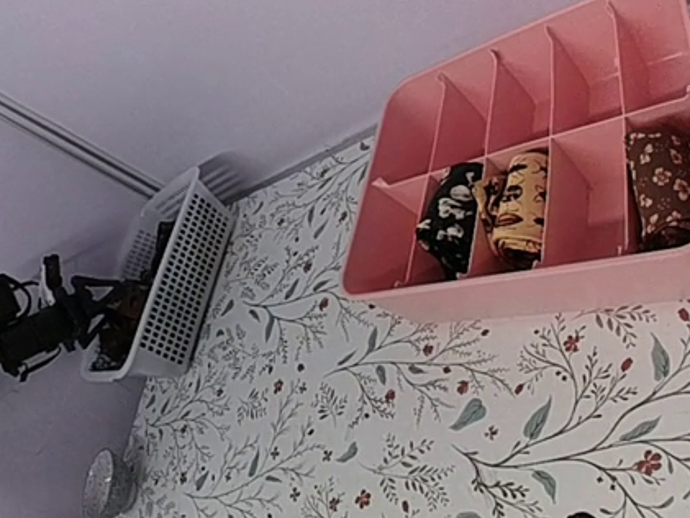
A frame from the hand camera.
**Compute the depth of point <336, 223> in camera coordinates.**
67.1 cm

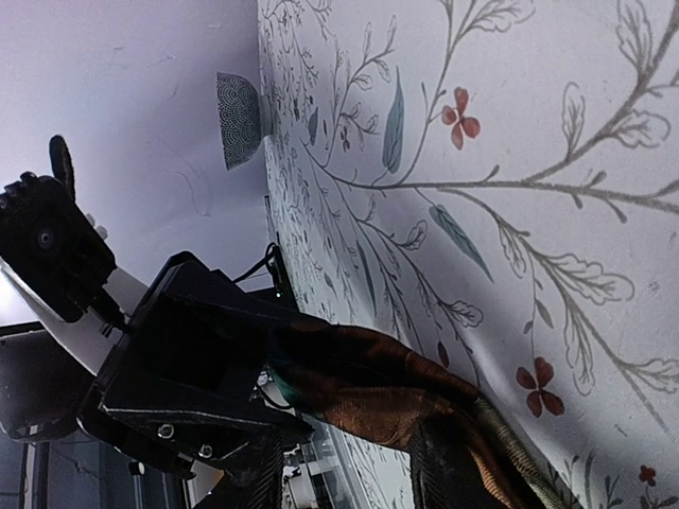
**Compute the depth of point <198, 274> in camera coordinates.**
14.5 cm

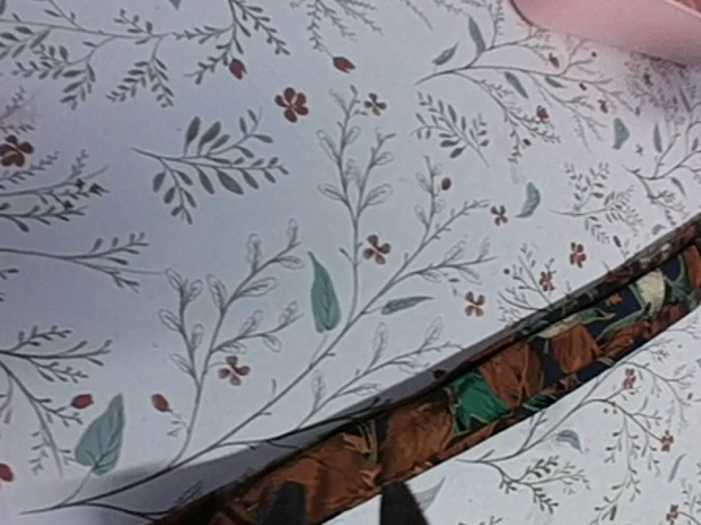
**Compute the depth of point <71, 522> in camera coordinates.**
17.2 cm

